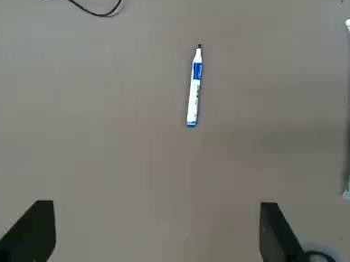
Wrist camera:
The marker at (x=195, y=86) — how much sideways and how much up or down to line up (m)?
0.029 m to the right, 0.009 m up
How far must you still advance to be level with the marker at (x=195, y=86) (m)?
0.426 m
